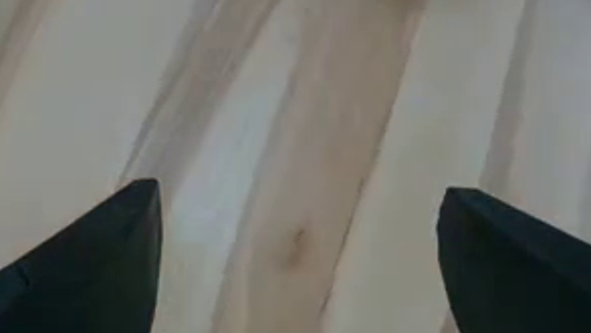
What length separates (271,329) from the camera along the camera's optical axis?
237 millimetres

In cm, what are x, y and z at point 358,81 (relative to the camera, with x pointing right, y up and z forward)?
(2.4, 3.4, 25.7)

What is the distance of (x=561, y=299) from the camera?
7.6 cm

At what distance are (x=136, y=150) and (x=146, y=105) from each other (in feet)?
0.05

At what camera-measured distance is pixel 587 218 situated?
0.931ft

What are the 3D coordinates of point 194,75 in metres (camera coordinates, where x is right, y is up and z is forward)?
(-0.037, 0.034, 0.237)

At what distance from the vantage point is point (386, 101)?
0.854 ft

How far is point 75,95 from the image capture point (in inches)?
8.77

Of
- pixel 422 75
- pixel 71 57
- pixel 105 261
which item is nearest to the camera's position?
pixel 105 261

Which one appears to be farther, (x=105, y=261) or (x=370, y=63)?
(x=370, y=63)

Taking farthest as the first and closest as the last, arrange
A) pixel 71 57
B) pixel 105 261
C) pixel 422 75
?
pixel 422 75 > pixel 71 57 > pixel 105 261

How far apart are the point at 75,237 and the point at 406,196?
0.19 m

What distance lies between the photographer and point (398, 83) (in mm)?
263

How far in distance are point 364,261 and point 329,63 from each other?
7.6cm

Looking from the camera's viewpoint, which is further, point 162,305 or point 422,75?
point 422,75

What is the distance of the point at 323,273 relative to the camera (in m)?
0.24

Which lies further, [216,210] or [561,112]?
[561,112]

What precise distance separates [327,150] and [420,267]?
2.23 inches

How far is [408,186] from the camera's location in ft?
0.85

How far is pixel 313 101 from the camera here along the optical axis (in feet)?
0.82

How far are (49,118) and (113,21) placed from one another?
4.2 cm

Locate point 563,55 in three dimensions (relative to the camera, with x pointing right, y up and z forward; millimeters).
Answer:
(116, 49, 289)
